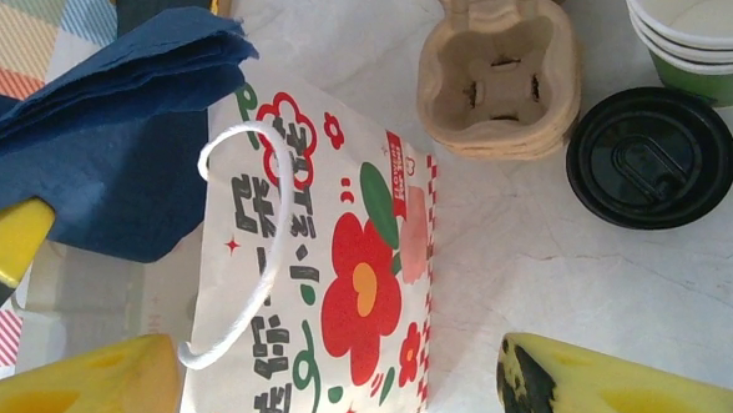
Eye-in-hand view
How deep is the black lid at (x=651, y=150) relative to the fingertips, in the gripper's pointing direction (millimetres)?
The black lid at (x=651, y=150): 224 mm.
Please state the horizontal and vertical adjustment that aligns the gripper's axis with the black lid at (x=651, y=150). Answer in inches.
Shift 8.2 in right and 2.1 in down.
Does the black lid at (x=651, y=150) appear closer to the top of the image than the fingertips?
Yes.
